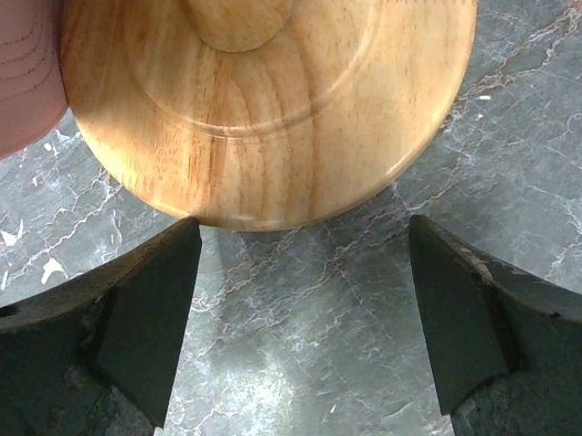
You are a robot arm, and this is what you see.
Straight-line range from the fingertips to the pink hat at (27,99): 95 mm.
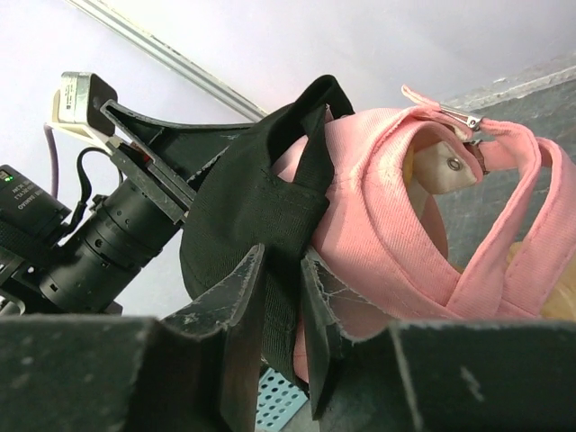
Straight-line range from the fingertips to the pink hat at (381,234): 42 mm.
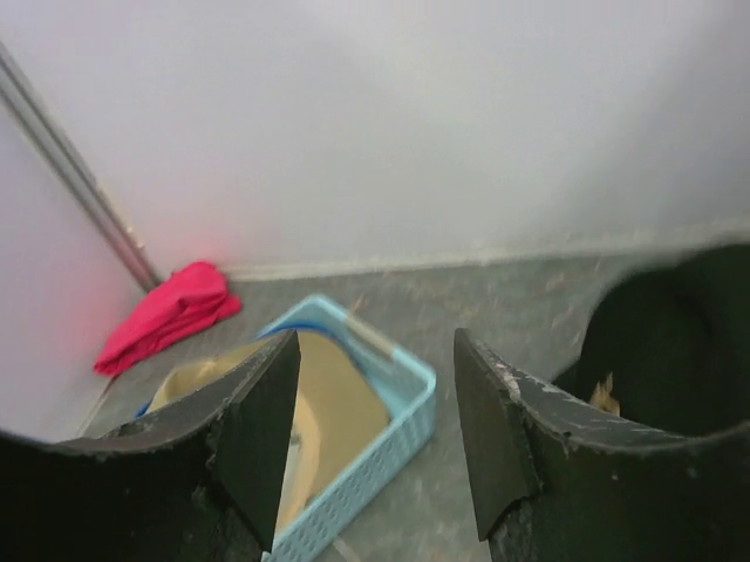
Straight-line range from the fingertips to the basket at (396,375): 344 mm.
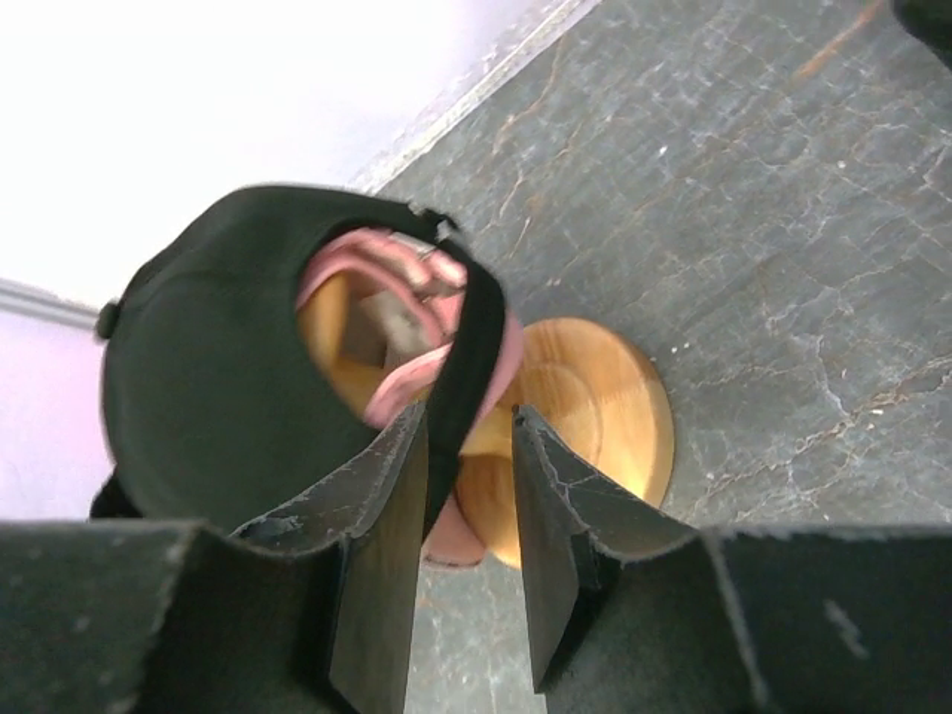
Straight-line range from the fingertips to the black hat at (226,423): 79 mm.
